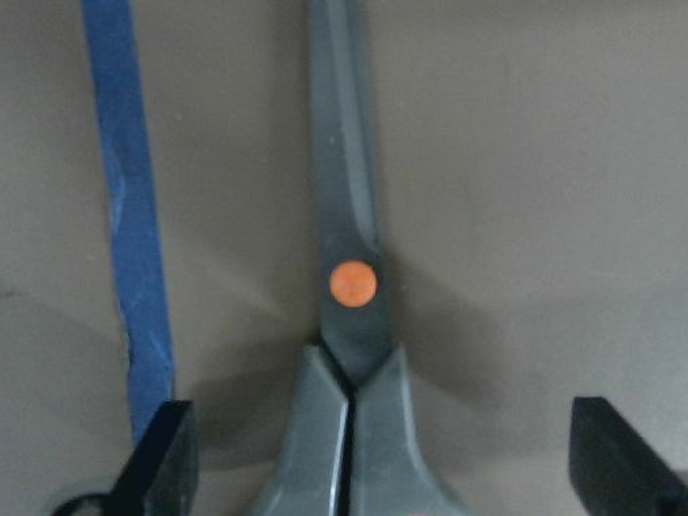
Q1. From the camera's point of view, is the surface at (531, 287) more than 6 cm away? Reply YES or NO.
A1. YES

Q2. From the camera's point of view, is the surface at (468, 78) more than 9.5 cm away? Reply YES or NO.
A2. YES

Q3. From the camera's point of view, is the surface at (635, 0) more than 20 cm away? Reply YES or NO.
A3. NO

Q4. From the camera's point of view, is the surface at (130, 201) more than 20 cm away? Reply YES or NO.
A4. NO

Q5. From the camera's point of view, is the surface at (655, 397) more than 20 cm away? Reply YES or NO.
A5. NO

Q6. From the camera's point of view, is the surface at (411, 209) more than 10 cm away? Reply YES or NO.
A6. YES

